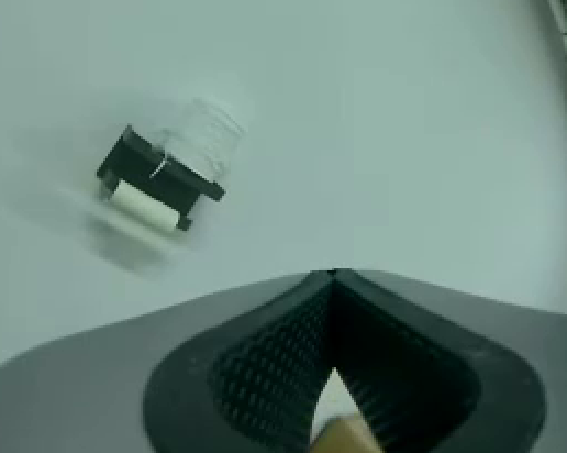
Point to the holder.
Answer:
(159, 177)

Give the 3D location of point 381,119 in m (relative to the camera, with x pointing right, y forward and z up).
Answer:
(0.233, 0.738, 0.247)

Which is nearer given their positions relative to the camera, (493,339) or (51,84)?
(493,339)

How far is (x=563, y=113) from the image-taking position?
4.714 ft

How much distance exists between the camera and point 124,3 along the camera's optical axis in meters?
0.407

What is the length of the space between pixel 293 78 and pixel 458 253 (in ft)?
2.940

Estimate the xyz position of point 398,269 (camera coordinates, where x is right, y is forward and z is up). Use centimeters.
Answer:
(32.8, 95.4, -13.4)

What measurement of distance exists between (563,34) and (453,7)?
886 mm

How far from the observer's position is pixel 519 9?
940 mm

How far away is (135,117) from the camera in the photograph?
0.488 m

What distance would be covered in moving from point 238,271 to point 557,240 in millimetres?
2285

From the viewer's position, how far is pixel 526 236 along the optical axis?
58.65 inches

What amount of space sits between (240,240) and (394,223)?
43.5 cm

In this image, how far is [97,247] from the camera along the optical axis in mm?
536

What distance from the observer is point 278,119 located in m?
0.610

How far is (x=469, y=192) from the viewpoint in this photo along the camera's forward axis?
3.411ft

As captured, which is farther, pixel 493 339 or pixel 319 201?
pixel 319 201
